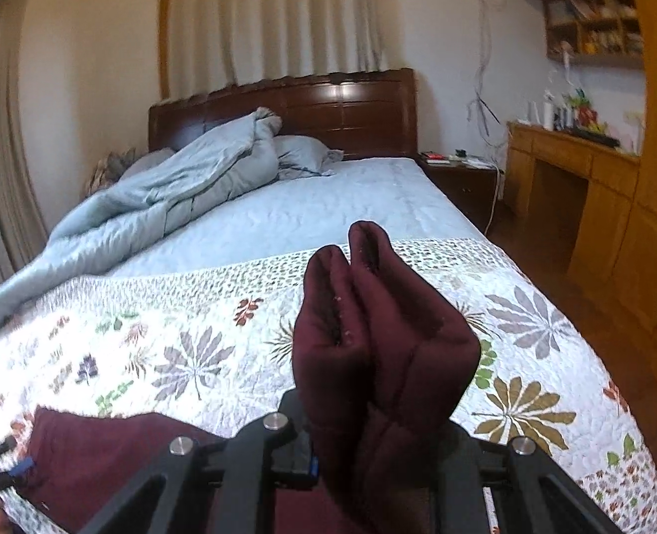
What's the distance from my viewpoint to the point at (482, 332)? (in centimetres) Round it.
42
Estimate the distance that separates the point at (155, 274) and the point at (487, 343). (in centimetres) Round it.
81
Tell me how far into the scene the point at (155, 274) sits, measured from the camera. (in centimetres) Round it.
75
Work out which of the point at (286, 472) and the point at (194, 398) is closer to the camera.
point at (286, 472)
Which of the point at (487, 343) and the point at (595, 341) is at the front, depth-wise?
point at (487, 343)
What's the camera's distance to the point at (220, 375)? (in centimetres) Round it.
40
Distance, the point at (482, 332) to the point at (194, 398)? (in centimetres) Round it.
44
